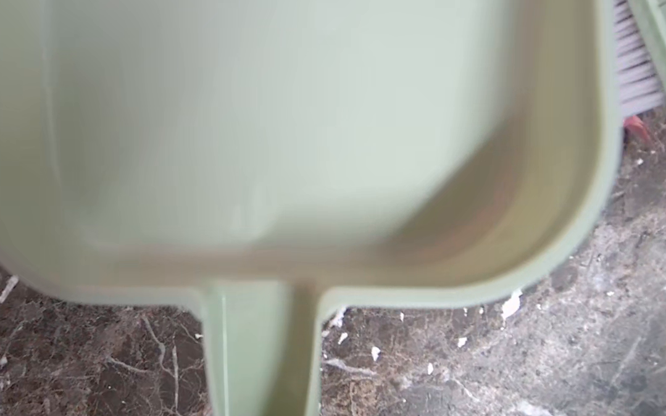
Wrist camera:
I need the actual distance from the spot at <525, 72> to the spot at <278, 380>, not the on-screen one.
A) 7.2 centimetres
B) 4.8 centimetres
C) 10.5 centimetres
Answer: A
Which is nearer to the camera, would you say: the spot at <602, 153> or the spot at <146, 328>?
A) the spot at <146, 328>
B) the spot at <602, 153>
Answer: B
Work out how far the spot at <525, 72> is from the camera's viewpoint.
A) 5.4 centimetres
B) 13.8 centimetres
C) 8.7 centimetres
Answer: C
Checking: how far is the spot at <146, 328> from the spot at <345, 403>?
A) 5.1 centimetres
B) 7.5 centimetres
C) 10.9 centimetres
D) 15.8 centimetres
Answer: D
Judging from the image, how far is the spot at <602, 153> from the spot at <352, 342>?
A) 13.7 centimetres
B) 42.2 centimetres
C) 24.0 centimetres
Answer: C
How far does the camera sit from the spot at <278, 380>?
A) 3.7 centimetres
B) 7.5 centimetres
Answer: B
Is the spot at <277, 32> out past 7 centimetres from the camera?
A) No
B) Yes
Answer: B
